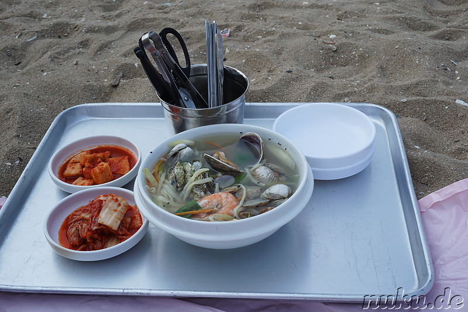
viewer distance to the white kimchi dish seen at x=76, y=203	86.0 centimeters
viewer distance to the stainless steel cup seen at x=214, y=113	88.2 centimeters
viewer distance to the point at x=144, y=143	100.4 centimeters
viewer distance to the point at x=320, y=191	88.9 centimeters
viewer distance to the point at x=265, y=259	79.3 centimeters
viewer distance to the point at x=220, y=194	77.3 centimeters
